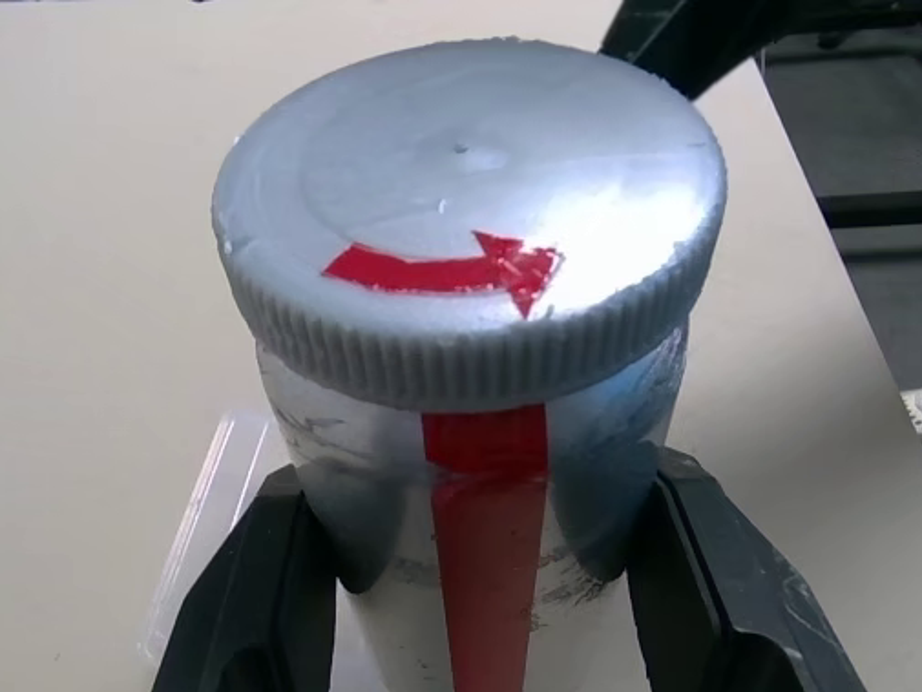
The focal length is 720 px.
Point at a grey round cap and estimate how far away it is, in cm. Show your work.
Location: (462, 227)
Endpoints: (214, 225), (718, 225)
Span in the image = 718 - 214 = 504 px
Actual span ≈ 4.9 cm
Distance = focal length × actual span / span in the image = 720 × 4.9 / 504 = 7.0 cm
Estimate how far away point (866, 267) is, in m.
1.47
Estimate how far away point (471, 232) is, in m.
0.07
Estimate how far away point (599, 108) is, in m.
0.08
